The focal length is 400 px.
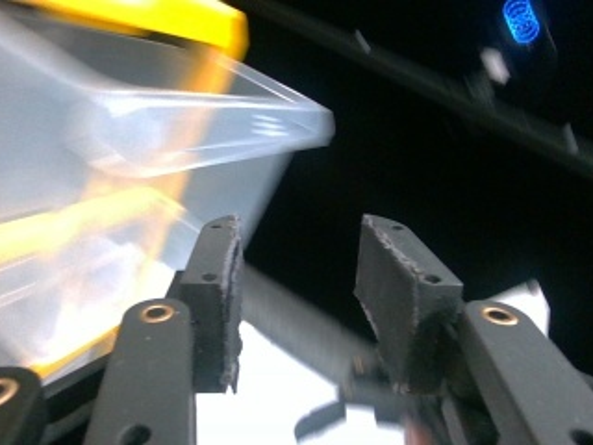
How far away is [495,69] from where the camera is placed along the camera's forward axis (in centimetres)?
93.3

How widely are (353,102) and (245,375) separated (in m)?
0.669

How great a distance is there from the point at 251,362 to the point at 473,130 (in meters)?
0.681

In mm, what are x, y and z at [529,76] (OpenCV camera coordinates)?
(509, -320, 918)

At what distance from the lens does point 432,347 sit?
79mm

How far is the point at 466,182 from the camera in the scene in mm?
893

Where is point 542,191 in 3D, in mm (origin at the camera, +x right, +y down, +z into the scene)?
(497, -62, 851)

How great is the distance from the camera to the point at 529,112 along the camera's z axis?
0.939 metres

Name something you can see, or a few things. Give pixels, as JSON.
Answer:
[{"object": "clear drawer", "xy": [152, 119]}]

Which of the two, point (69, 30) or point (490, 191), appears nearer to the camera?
point (69, 30)

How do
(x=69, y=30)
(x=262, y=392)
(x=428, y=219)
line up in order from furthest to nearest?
(x=428, y=219) > (x=262, y=392) > (x=69, y=30)

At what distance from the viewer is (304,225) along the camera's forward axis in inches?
40.24

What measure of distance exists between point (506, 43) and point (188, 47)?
945 millimetres

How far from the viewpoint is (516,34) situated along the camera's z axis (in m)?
0.903

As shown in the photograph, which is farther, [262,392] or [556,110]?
[556,110]

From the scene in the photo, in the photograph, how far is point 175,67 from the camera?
0.613ft

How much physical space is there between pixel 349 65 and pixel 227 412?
2.403 ft

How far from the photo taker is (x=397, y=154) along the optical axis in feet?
3.003
